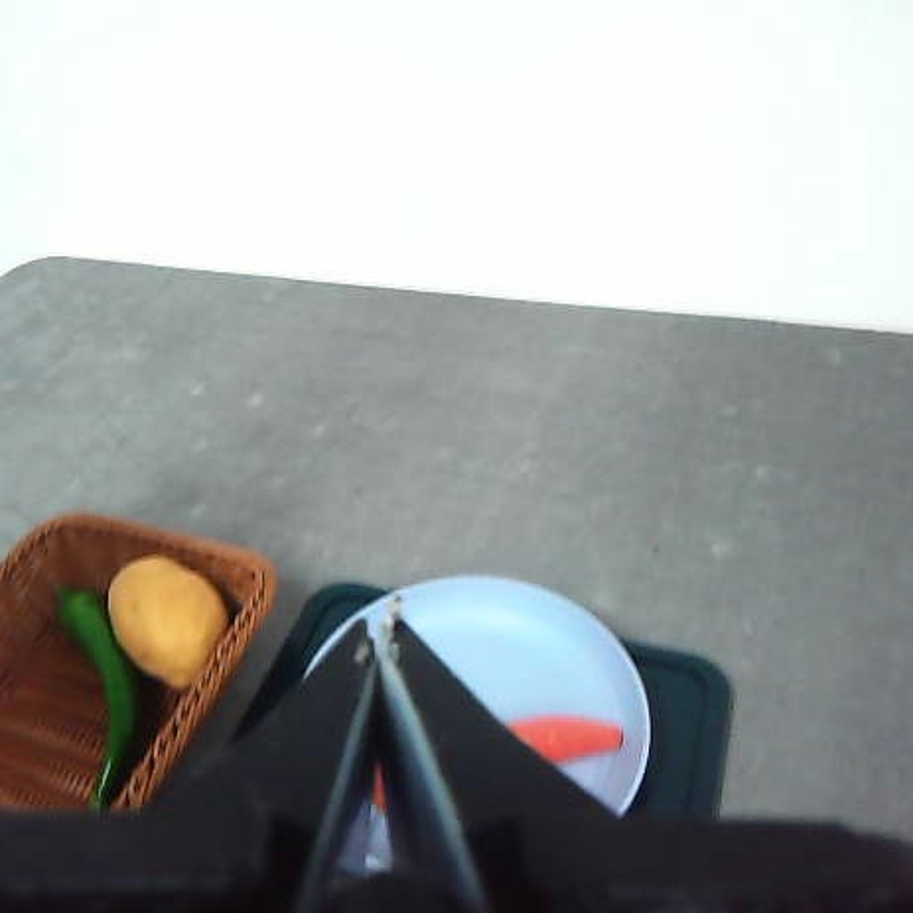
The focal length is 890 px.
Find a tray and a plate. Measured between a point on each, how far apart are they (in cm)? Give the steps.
Tray: at (689, 691), depth ≈ 51.7 cm
Plate: at (527, 649), depth ≈ 54.1 cm
Gap across the image ≈ 9.1 cm
Depth gap = 54.1 - 51.7 = 2.4 cm
Total distance = sqrt(gap across the image^2 + depth gap^2) = sqrt(9.1^2 + 2.4^2) = 9.4 cm
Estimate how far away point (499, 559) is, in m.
0.615
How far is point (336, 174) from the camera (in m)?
0.838
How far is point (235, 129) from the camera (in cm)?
84.7
